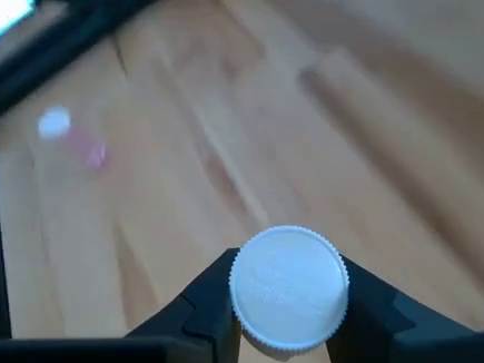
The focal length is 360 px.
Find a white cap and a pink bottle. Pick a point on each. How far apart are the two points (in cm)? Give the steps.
White cap: pixel (288, 271), depth ≈ 8.0 cm
Pink bottle: pixel (86, 145), depth ≈ 35.8 cm
Gap in the image plane ≈ 18.4 cm
Depth gap = 35.8 - 8.0 = 27.8 cm
Distance = √(gap in the image plane² + depth gap²) = √(18.4² + 27.8²) = 33.3 cm
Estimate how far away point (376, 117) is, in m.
0.260
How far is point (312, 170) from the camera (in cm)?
26.1
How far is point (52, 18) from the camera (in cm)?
43.7
